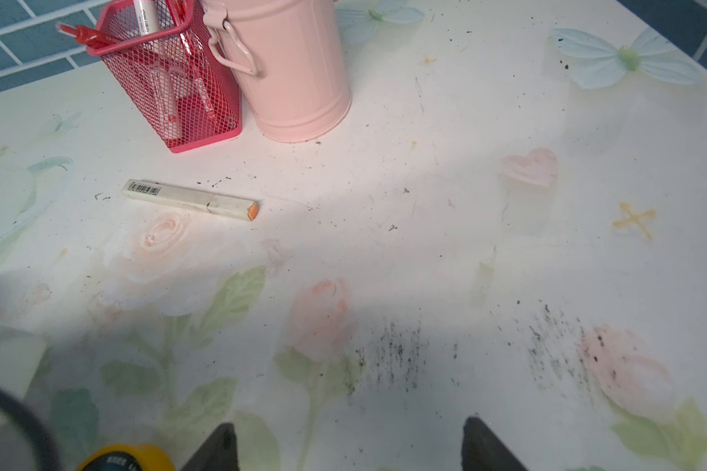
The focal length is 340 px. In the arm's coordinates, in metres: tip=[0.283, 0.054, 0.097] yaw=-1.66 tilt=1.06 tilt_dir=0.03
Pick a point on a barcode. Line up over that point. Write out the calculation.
Barcode: pixel (141, 188)
Going straight down, the gripper lands at: (378, 453)
Offset right in the image ~ -0.195 m
Offset up in the image ~ 0.186 m
Image right, in the arm's axes = (cos(yaw), sin(yaw)) = (cos(-1.66), sin(-1.66)) = (-0.089, -0.996)
Image up, in the arm's axes = (-sin(yaw), cos(yaw)) = (0.996, -0.089)
Move = offset right * image right + offset up * image up = -0.195 * (-0.089, -0.996) + 0.186 * (0.996, -0.089) = (0.203, 0.178) m
Target = tip + move = (0.283, 0.054) + (0.203, 0.178) = (0.486, 0.232) m
Length of the move = sqrt(0.203**2 + 0.178**2) = 0.270 m
Lined up already (within 0.02 m)? 0.270 >= 0.02, so no
